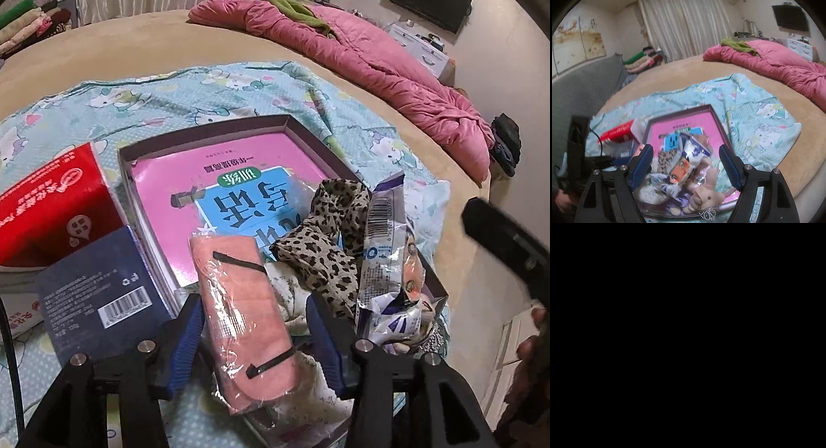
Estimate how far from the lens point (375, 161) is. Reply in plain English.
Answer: From where the picture was taken, point (375, 161) is about 35.3 cm away.
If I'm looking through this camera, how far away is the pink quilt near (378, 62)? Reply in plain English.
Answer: In this image, the depth of the pink quilt near (378, 62) is roughly 57.7 cm.
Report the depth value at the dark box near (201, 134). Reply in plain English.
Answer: The depth at the dark box near (201, 134) is 24.8 cm.
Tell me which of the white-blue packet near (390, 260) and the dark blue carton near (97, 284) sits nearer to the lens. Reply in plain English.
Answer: The nearer to the camera, of the white-blue packet near (390, 260) and the dark blue carton near (97, 284), is the dark blue carton.
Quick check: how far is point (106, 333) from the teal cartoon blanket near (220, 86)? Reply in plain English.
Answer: distance from point (106, 333) to the teal cartoon blanket near (220, 86) is roughly 41.6 cm
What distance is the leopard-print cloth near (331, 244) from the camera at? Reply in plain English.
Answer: Relative to the camera, the leopard-print cloth near (331, 244) sits at a depth of 15.9 cm.
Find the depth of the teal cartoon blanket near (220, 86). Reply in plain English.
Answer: Measured from the camera, the teal cartoon blanket near (220, 86) is 37.7 cm away.
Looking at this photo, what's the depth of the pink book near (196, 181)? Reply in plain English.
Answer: The depth at the pink book near (196, 181) is 22.9 cm.
